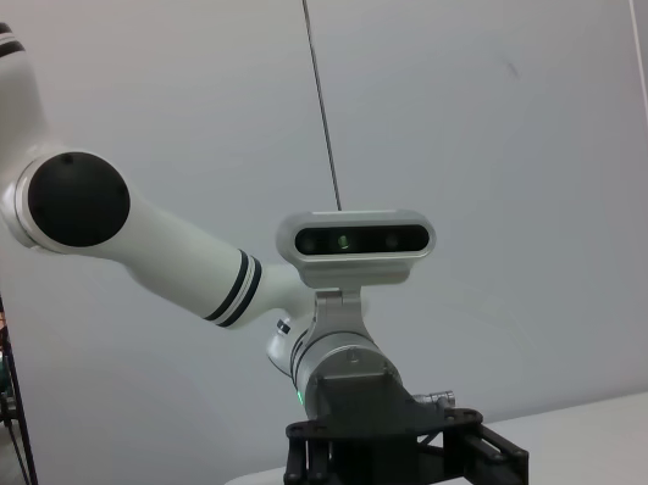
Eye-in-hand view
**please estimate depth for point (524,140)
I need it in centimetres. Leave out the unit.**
90.1

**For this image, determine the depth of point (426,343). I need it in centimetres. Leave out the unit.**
89.1

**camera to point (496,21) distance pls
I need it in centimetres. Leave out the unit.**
89.5

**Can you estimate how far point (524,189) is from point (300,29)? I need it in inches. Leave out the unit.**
13.0

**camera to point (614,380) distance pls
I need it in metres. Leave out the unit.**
0.915

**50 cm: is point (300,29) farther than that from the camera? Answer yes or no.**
yes

